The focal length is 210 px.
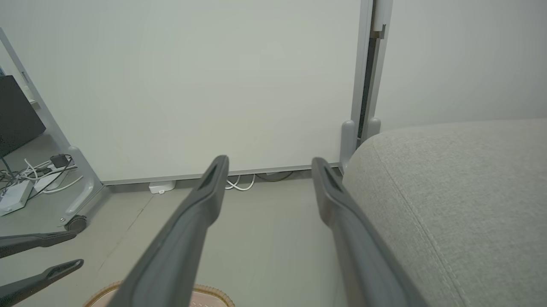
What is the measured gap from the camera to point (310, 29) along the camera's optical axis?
1.713 feet

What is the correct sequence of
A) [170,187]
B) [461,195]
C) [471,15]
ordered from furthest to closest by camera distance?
[170,187], [471,15], [461,195]

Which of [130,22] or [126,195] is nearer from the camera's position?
[130,22]

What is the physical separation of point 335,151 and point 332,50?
0.325 meters

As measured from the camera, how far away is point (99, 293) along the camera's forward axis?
0.360 meters

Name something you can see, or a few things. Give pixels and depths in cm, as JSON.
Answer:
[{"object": "seat", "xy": [466, 192], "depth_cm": 22.3}]

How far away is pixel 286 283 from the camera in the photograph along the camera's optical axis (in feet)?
1.642

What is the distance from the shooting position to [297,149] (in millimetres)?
716

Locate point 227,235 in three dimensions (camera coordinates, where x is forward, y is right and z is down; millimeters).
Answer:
(632, -138, 253)

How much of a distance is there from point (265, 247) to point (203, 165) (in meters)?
0.361

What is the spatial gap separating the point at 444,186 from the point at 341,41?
1.455 ft

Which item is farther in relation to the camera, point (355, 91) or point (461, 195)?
point (355, 91)

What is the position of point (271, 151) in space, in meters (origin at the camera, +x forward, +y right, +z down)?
(0.722, -0.004, -0.003)

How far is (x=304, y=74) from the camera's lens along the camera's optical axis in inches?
22.96

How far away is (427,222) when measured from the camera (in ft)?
0.716

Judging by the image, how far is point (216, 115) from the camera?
0.650 meters

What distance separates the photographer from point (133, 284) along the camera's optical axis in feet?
0.171

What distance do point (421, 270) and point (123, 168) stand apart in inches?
35.61
